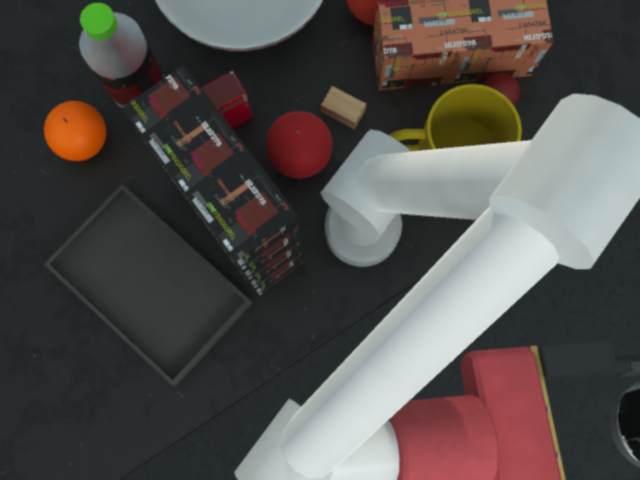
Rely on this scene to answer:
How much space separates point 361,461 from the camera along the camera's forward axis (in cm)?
55.3

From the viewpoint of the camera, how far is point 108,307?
81.8 cm

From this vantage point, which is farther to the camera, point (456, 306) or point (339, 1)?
point (339, 1)

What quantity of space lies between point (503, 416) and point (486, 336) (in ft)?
3.057

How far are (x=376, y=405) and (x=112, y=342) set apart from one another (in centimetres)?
41.3

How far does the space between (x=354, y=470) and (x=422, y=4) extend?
466 millimetres

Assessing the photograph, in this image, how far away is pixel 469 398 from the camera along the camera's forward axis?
1.940 ft

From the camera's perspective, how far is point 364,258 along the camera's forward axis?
79.5cm

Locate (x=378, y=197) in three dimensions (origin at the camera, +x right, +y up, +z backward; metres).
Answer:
(0.043, 0.031, -0.585)

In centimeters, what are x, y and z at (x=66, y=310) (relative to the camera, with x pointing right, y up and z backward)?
(-26.2, -7.3, -82.1)

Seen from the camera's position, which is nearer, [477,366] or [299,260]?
[477,366]

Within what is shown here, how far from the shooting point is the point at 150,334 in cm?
81.3

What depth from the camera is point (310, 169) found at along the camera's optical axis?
2.631 ft

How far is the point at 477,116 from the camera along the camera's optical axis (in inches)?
33.03

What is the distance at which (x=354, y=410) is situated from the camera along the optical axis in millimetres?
491

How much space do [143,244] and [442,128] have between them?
34.0 cm

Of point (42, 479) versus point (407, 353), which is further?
point (42, 479)

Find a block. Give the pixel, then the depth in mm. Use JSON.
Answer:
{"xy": [343, 107], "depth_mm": 838}
